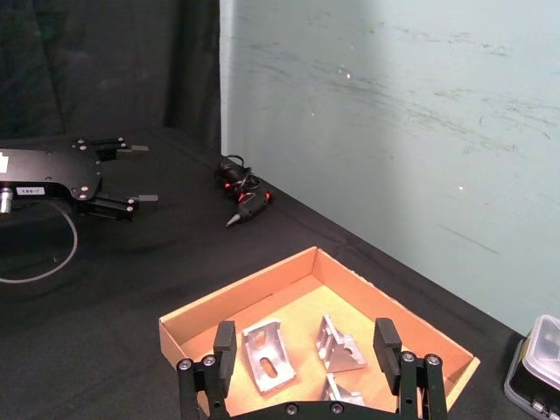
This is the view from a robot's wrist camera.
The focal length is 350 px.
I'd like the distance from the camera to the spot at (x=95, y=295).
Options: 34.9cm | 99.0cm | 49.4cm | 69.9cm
34.9cm
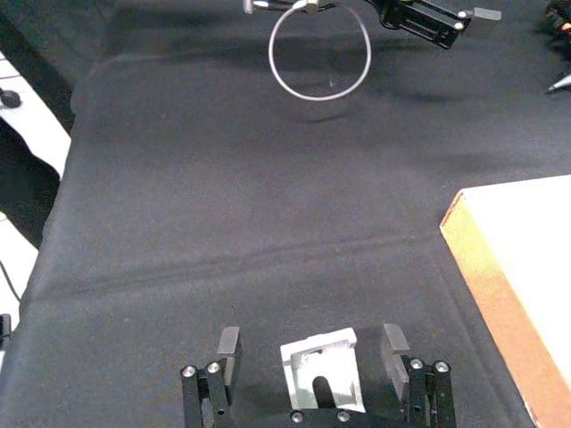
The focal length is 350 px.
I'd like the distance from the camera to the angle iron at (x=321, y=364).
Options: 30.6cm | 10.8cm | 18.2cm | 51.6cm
18.2cm
